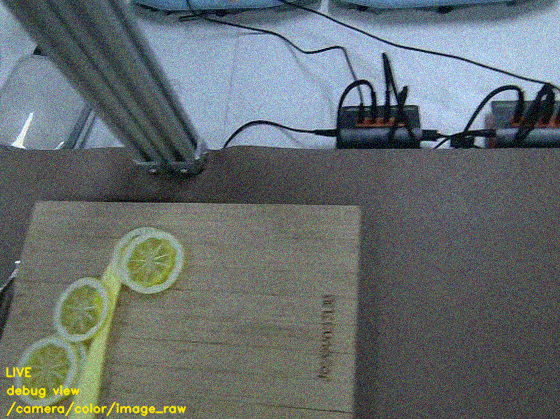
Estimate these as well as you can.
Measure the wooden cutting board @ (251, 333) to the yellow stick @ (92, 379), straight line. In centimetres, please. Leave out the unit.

14.2

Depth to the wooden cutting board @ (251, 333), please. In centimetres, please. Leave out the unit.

40.0

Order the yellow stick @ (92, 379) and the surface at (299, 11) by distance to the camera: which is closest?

yellow stick @ (92, 379)

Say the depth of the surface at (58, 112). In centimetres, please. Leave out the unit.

63.2

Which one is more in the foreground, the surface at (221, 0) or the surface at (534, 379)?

surface at (534, 379)

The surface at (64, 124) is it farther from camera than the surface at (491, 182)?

Yes.

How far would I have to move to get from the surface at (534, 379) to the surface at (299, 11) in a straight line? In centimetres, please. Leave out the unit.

54.7

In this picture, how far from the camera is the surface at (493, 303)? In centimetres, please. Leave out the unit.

39.6

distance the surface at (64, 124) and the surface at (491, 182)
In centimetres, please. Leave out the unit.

52.3

